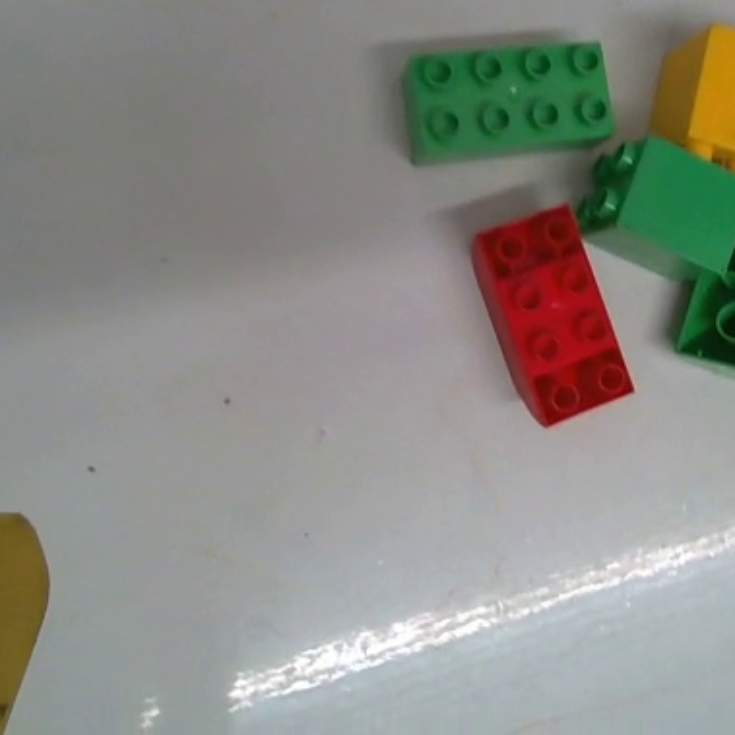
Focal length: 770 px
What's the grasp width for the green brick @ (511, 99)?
32mm
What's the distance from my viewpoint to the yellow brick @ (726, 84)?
236mm
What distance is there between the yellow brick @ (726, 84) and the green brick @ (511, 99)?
67mm
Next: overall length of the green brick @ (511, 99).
65mm
